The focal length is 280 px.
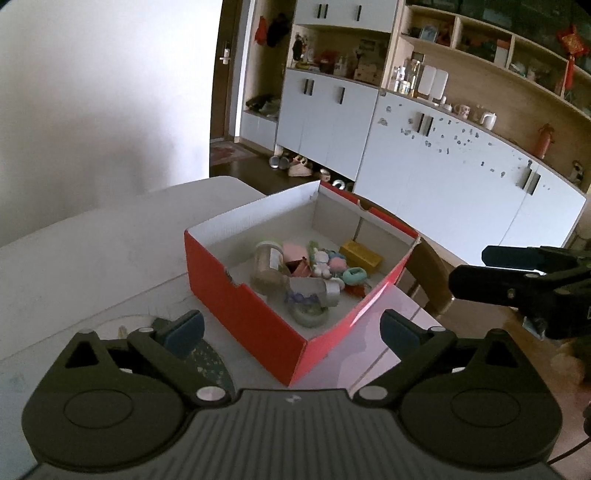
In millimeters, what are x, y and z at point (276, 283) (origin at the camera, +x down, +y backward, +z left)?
(46, -350, 20)

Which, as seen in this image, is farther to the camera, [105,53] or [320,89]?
[320,89]

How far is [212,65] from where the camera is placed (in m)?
1.02

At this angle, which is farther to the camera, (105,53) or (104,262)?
(105,53)

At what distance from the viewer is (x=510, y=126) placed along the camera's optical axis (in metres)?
1.31

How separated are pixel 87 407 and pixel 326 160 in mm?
2337

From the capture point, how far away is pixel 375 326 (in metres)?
0.37

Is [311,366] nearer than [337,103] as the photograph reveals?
Yes

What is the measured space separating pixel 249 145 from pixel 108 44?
225.6 cm

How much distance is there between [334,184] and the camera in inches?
88.05

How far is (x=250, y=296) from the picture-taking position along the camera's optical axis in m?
0.26

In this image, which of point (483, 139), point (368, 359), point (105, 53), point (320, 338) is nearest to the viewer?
point (320, 338)

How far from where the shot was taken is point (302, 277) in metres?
0.39

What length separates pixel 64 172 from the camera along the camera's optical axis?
80.2 centimetres

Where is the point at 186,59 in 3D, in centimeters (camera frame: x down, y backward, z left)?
(-80.2, -91.9, 45.3)

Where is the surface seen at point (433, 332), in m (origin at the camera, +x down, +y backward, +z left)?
(0.031, -0.088, -0.052)

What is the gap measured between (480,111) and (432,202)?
786 mm

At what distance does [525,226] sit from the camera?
4.139 feet

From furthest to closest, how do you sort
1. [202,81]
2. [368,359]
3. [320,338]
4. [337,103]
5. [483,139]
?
[337,103] → [483,139] → [202,81] → [368,359] → [320,338]

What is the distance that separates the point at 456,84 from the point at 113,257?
2173mm

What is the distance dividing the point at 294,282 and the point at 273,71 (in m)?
2.98

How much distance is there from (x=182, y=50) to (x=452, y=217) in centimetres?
183.3

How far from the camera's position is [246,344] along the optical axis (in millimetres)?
315
